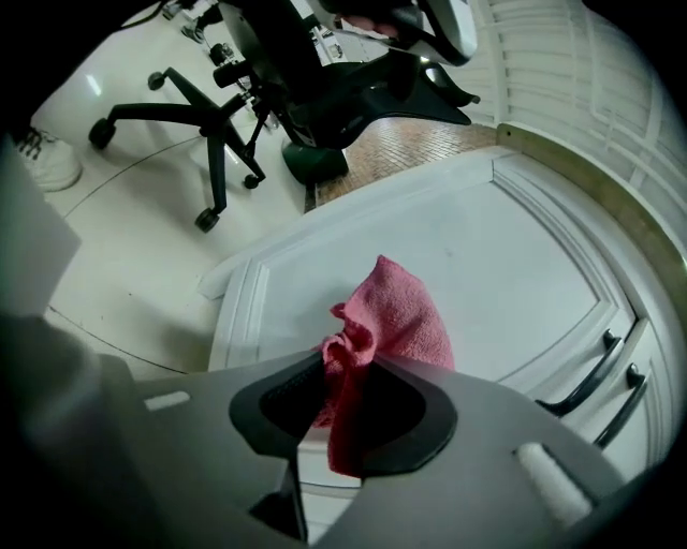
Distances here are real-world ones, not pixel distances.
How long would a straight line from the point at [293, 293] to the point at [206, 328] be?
311 mm.
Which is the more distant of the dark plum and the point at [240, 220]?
I can't tell, because I don't see any dark plum.
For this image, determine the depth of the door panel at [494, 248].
117 mm.
